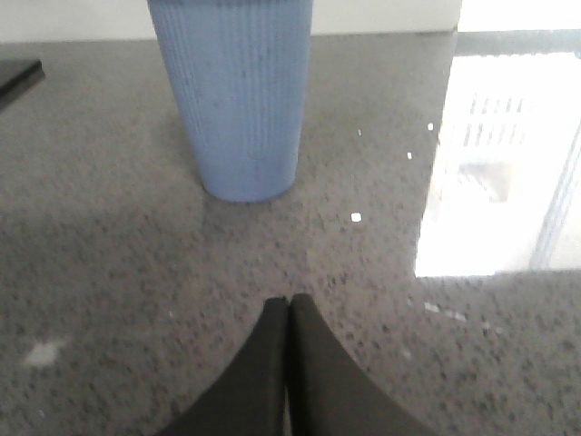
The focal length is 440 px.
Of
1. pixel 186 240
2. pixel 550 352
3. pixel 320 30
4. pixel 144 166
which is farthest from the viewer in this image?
pixel 320 30

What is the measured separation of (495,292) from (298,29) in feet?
0.47

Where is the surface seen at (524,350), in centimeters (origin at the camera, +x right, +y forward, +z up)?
(8.6, 16.7, -5.3)

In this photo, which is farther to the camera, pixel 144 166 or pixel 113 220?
pixel 144 166

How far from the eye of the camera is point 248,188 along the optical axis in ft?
0.80

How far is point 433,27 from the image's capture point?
56.4cm

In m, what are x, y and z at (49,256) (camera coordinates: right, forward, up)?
(-0.118, 0.216, -0.023)

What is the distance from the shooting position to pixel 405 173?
0.28m

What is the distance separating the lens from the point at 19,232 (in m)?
0.23

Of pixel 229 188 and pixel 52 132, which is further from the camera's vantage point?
pixel 52 132

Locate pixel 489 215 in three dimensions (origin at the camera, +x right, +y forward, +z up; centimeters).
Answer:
(10.5, 24.0, -0.4)

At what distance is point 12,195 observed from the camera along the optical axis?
26.3 centimetres

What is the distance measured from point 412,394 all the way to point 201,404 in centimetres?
10.9

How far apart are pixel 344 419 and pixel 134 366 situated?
0.12m

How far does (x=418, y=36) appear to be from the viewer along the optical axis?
0.54 meters

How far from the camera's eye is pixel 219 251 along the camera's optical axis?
217 millimetres

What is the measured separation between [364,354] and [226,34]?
0.462 ft

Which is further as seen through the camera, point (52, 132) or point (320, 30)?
point (320, 30)

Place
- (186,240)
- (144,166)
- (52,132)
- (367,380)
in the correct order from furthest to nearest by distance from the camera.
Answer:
(52,132) > (144,166) > (186,240) > (367,380)

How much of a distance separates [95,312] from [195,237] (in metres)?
0.06

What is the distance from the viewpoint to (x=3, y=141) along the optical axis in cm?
32.6

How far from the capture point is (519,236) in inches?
8.82

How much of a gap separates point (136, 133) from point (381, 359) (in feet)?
0.82
